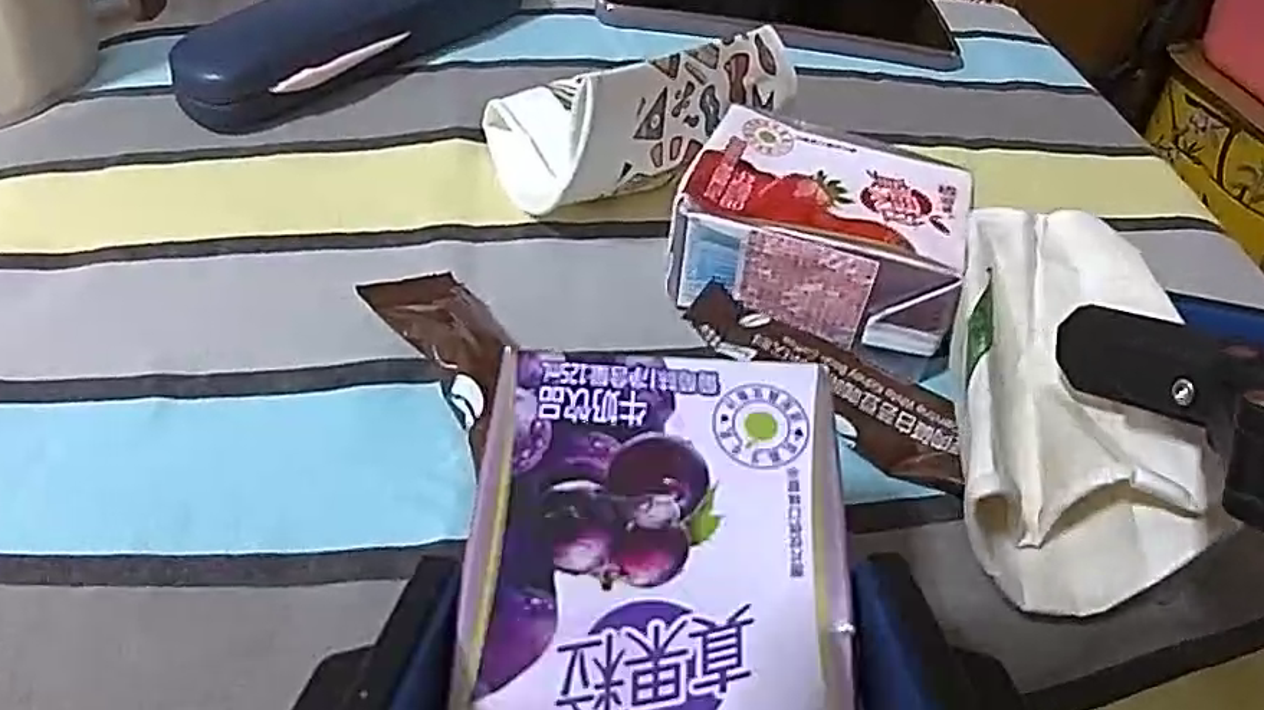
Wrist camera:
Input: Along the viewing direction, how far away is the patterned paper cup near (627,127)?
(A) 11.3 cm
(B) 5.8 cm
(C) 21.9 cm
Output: (C)
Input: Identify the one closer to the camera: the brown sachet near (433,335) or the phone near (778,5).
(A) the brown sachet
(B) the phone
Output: (A)
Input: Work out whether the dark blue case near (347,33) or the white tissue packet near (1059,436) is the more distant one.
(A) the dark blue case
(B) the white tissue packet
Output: (A)
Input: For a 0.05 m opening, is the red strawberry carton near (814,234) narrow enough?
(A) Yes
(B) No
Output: (B)
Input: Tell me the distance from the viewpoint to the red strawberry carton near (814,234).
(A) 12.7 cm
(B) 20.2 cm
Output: (B)
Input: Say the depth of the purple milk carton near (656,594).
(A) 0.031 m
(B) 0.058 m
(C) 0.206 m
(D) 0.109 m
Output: (D)
